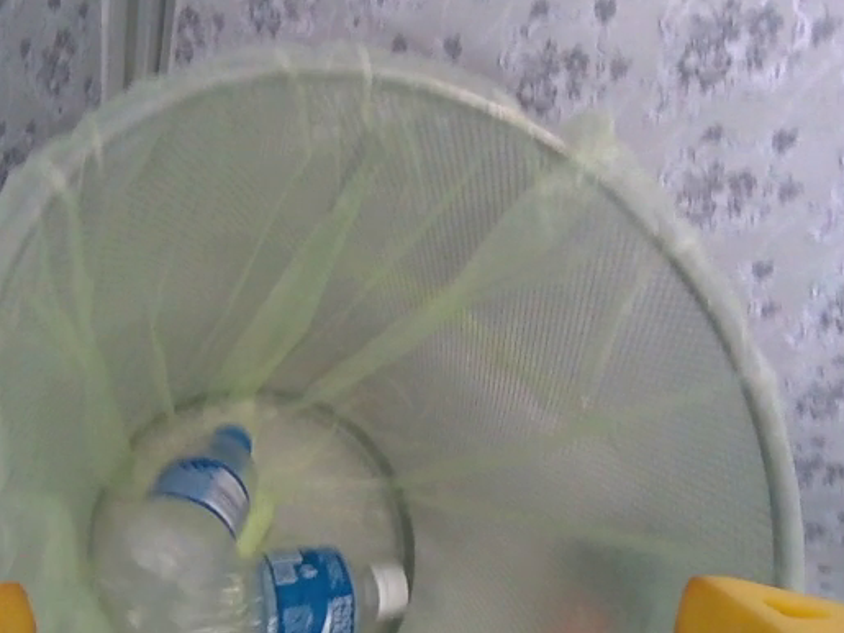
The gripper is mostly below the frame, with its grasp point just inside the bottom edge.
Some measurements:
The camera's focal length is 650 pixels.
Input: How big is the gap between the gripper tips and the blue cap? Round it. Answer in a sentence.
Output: The separation between the fingertips and the blue cap measures 36cm.
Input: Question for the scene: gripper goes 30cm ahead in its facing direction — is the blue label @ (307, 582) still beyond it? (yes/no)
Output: no
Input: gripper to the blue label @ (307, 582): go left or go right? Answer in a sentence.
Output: To line up with the blue label @ (307, 582), the gripper must shift left.
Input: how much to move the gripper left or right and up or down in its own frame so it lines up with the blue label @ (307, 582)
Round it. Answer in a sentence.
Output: To center the blue label @ (307, 582) on the tool axis, the gripper moves 2cm left and 19cm down.
